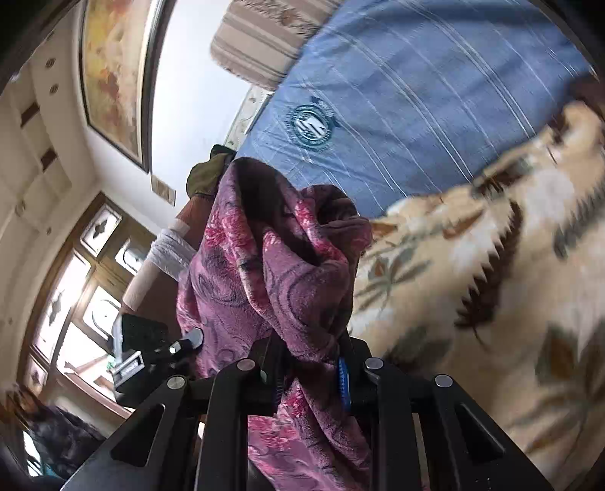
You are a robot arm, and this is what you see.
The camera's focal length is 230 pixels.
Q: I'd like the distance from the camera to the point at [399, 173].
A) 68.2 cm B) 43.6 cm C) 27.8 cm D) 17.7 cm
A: B) 43.6 cm
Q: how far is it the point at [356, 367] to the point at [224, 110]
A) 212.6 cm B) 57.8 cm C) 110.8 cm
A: C) 110.8 cm
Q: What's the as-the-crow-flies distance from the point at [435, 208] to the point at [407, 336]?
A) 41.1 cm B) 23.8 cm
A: B) 23.8 cm
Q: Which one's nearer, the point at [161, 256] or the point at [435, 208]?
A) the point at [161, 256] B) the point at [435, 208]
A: B) the point at [435, 208]
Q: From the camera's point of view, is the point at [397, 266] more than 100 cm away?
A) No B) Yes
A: A) No
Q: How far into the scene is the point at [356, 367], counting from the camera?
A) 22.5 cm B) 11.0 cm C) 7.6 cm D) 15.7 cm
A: C) 7.6 cm
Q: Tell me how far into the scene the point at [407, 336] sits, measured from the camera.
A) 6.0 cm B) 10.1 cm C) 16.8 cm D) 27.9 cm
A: D) 27.9 cm
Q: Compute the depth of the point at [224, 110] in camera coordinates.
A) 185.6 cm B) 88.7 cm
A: B) 88.7 cm
